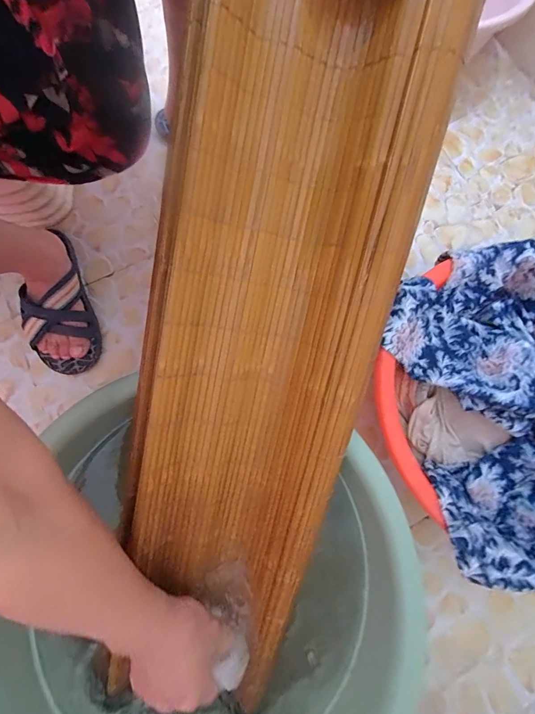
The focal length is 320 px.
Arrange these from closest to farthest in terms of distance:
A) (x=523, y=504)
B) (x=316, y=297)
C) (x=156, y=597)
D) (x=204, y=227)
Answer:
(x=204, y=227) < (x=316, y=297) < (x=156, y=597) < (x=523, y=504)

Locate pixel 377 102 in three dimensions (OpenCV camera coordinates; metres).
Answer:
(0.091, -0.212, 0.237)

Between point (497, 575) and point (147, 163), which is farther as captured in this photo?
point (147, 163)

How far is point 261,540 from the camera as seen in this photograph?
1.269ft

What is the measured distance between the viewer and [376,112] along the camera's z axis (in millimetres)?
239

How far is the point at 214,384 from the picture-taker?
12.96 inches

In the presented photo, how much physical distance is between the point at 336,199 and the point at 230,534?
0.383 m

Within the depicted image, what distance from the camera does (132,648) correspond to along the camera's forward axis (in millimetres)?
324

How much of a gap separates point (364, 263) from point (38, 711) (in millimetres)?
537

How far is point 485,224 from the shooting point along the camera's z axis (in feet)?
1.905

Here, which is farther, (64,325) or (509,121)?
(509,121)

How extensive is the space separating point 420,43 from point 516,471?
496mm

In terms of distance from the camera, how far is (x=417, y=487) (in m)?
0.389

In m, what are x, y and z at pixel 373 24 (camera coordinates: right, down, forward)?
(0.088, -0.278, 0.229)

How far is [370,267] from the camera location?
0.874 feet

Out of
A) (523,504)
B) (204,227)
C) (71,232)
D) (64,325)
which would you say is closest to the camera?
(204,227)

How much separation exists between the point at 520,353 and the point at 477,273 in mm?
120

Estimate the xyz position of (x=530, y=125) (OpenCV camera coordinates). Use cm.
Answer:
(54.2, -48.2, 60.0)

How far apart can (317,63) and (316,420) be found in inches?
12.89

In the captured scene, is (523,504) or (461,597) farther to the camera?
(461,597)

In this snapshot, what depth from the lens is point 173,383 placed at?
31.0cm

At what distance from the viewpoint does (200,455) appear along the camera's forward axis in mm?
356

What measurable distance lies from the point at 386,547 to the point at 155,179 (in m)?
0.697
